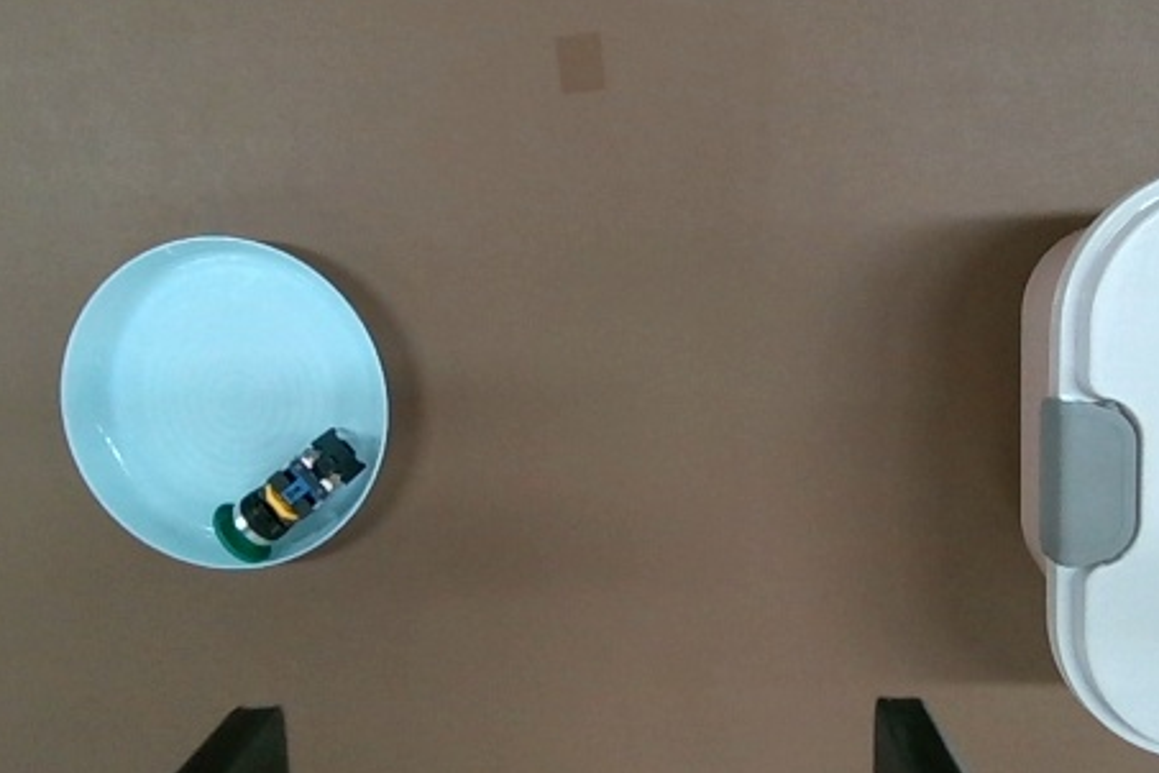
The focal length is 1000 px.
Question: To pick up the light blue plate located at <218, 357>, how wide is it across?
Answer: 18.4 centimetres

